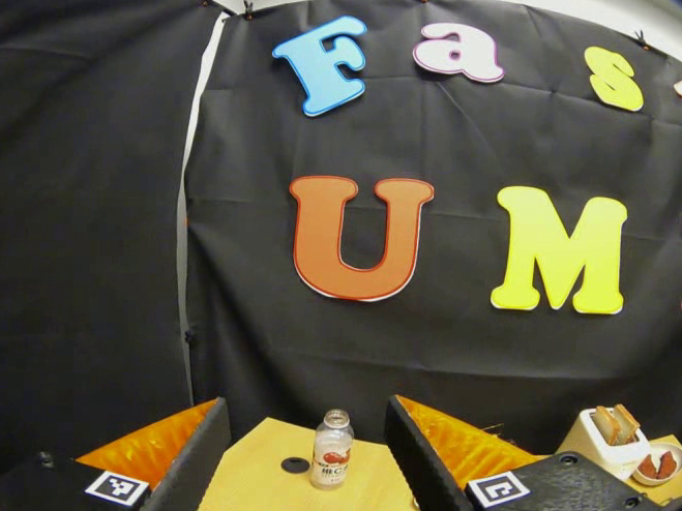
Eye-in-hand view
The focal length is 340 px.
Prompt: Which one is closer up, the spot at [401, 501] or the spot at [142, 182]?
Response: spot at [401, 501]

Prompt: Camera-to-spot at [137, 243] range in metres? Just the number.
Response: 0.647

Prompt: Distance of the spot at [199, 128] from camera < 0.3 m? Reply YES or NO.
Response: NO

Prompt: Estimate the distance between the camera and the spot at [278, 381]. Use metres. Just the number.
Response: 0.695

